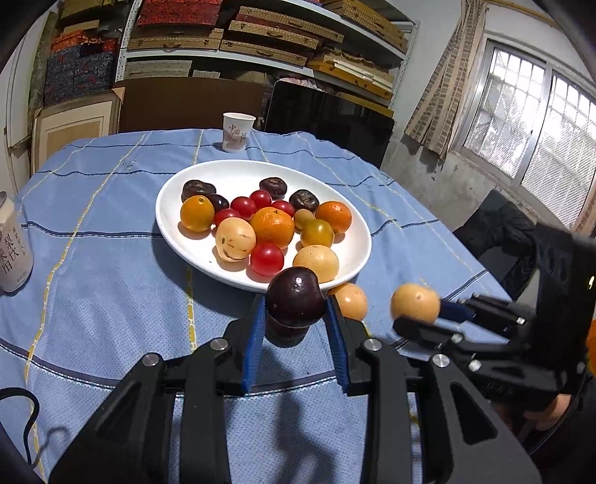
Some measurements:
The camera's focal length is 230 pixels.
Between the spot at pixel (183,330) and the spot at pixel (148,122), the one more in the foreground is the spot at pixel (183,330).
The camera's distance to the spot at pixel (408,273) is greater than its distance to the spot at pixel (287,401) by 14 centimetres.
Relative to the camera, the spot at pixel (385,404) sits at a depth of 5 centimetres.
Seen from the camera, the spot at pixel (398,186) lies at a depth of 54 centimetres.
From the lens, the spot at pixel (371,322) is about 21 centimetres away.
